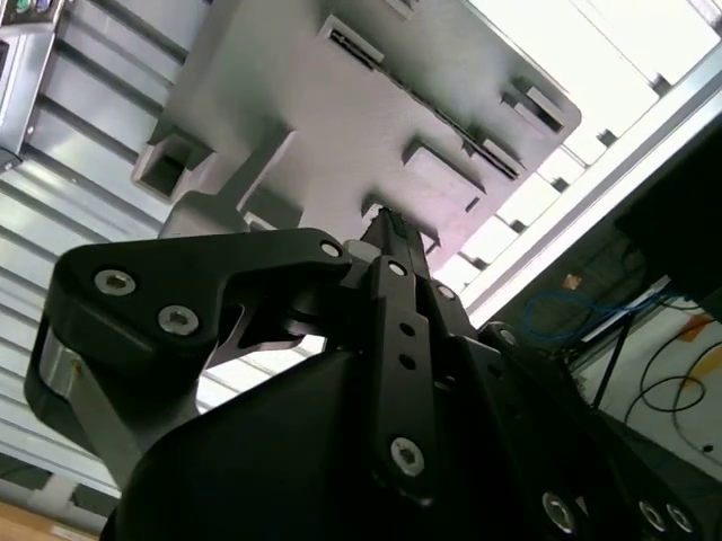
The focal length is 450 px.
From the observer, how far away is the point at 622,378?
4.254 feet

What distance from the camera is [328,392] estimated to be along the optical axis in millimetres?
80

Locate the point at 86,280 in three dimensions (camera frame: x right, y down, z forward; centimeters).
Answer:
(-4.6, 0.2, 7.4)

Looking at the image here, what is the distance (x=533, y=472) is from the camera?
0.072 m

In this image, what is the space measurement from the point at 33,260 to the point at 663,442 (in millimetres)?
1771

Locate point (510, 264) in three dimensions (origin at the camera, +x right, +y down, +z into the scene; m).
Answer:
(0.114, -0.002, 0.336)

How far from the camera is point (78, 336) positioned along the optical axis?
73 millimetres

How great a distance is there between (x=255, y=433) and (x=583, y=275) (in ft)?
4.494

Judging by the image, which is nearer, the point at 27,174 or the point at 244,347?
the point at 244,347

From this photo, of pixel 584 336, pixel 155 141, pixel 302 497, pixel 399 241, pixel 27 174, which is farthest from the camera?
pixel 584 336

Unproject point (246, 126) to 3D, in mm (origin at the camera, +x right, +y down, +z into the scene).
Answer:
(-72, -89, 285)

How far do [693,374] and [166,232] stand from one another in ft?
5.111

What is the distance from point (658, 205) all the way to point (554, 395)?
1256 mm

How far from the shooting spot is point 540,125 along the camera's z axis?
0.255 metres

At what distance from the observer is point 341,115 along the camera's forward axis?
0.912 feet

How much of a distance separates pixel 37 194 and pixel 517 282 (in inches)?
14.28

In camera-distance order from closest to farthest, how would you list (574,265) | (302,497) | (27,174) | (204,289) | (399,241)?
(302,497) → (204,289) → (399,241) → (27,174) → (574,265)

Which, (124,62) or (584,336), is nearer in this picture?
(124,62)

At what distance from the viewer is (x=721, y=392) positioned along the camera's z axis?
1.318 metres

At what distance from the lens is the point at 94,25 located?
0.865ft

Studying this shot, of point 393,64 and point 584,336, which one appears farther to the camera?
point 584,336

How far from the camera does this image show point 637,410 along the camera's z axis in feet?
4.512

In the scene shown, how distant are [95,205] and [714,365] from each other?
1562 mm
